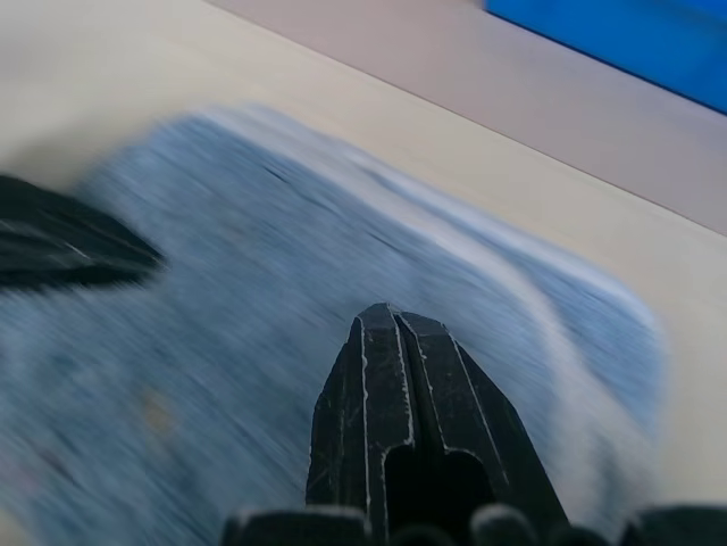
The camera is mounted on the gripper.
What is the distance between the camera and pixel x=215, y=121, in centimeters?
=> 14.5 cm
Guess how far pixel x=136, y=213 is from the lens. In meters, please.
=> 0.121 m
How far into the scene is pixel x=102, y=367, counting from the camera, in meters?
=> 0.096 m
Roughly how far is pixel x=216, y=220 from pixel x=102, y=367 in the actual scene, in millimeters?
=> 46 mm
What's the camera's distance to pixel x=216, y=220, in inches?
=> 4.7 in
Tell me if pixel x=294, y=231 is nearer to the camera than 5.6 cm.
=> No
